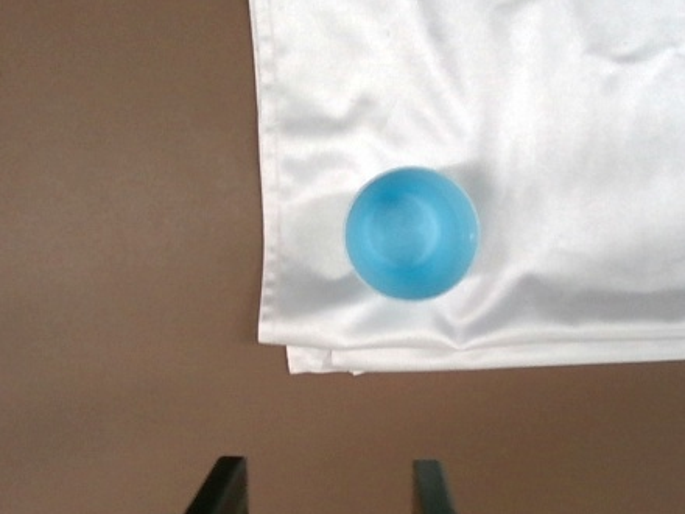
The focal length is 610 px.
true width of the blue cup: 76 millimetres
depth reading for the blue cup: 390 millimetres
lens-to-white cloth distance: 405 millimetres
